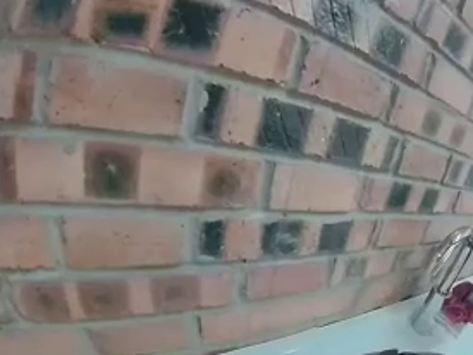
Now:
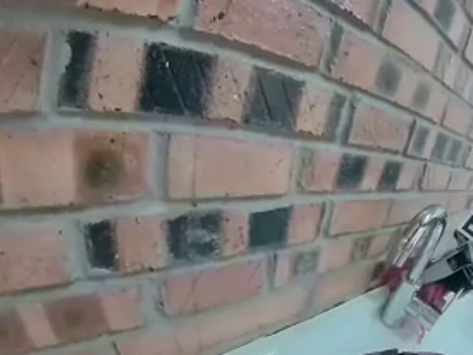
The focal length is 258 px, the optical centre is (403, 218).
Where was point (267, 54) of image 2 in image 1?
[346, 109]
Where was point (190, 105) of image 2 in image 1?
[292, 144]
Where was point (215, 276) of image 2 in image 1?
[289, 271]
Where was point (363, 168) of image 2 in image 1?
[408, 194]
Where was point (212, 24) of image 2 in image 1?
[310, 88]
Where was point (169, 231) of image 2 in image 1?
[264, 233]
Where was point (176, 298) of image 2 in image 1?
[257, 286]
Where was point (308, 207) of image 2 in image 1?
[364, 223]
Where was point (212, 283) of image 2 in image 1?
[286, 276]
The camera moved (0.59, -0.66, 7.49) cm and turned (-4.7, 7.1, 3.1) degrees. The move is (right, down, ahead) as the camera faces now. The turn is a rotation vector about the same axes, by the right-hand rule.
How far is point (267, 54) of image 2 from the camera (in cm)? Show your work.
Match in image 1: (346, 109)
Lens distortion: too large to triangulate
Estimated depth ≈ 16.9 cm
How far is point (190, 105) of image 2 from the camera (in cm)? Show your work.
Match in image 1: (292, 144)
Lens distortion: too large to triangulate
Estimated depth ≈ 14.3 cm
